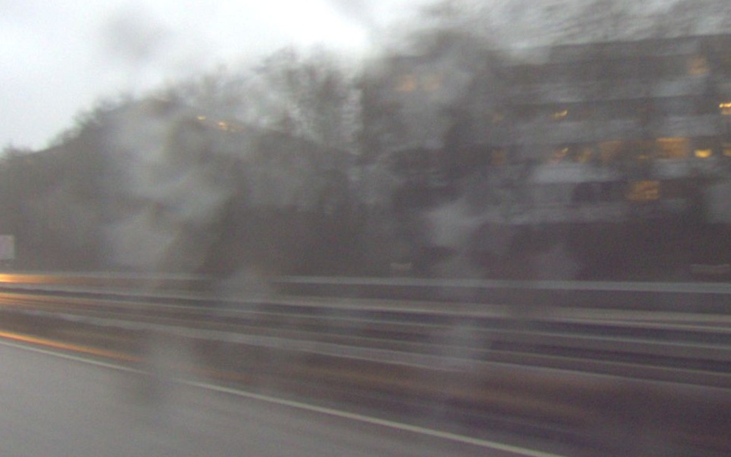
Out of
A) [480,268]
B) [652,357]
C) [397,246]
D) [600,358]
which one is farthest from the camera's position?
[397,246]

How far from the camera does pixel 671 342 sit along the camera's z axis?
6510 mm

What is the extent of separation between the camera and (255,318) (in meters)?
10.6

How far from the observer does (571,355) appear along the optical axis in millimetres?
6667

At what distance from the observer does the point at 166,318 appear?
41.9 ft

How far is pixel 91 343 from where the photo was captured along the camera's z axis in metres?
14.2

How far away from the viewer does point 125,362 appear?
41.3ft

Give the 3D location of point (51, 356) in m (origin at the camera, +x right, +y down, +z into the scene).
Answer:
(-4.98, 2.04, 13.55)

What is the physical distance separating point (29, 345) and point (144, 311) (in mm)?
3709

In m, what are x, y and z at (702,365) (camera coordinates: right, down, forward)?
(2.65, 1.04, 5.67)

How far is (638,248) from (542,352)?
2281 cm

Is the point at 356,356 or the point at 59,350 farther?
the point at 59,350

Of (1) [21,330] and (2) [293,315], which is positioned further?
(1) [21,330]

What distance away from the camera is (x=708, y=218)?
2781cm

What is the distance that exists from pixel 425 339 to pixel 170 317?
5.91 metres

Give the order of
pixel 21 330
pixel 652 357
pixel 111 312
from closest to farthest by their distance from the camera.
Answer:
1. pixel 652 357
2. pixel 111 312
3. pixel 21 330

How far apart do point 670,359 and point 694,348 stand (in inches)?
10.6

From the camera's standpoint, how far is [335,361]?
10919 millimetres

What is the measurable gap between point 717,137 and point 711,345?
66.4 ft

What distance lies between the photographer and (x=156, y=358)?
40.0ft

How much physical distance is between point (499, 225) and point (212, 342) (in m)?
25.6

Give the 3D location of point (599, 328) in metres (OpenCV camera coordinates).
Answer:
(2.28, 0.94, 7.20)

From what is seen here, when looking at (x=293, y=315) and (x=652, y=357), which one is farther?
(x=293, y=315)
